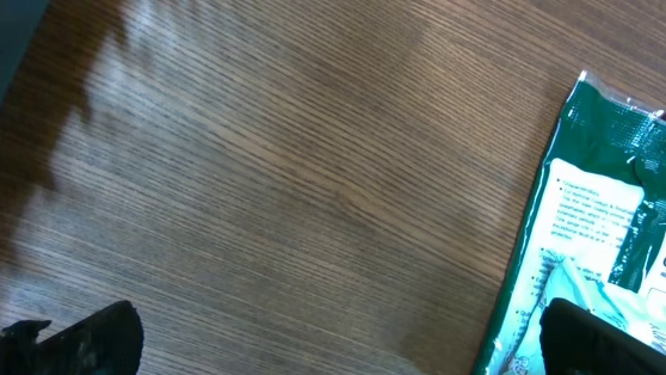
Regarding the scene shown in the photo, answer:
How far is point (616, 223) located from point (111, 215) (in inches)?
9.88

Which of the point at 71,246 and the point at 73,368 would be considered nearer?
the point at 73,368

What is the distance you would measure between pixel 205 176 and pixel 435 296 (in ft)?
0.422

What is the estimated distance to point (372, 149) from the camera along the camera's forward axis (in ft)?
0.623

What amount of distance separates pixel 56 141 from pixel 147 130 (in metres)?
0.039

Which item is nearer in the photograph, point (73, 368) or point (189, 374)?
point (73, 368)

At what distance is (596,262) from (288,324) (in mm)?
162

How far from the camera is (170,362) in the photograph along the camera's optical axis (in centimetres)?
18.6

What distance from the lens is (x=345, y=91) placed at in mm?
186

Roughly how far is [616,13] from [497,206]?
0.396 feet

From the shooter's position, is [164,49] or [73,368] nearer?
[73,368]

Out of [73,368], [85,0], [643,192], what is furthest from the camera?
[643,192]

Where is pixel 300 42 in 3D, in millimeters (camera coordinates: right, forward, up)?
(-15, 183, 68)

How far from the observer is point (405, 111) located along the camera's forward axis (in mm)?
190

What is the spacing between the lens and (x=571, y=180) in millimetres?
197

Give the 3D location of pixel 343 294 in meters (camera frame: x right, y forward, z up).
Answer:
(0.005, 0.193, -0.053)

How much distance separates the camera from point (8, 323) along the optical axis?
17.7 cm

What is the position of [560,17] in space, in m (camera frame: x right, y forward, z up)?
(0.118, 0.195, 0.088)

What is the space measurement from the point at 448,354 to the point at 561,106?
0.143 m

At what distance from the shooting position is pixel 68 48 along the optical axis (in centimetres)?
17.2

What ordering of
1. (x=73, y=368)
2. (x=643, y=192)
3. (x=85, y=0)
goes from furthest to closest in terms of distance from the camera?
(x=643, y=192) → (x=85, y=0) → (x=73, y=368)

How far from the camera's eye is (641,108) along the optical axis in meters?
0.202

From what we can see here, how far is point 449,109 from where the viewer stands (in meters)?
0.192
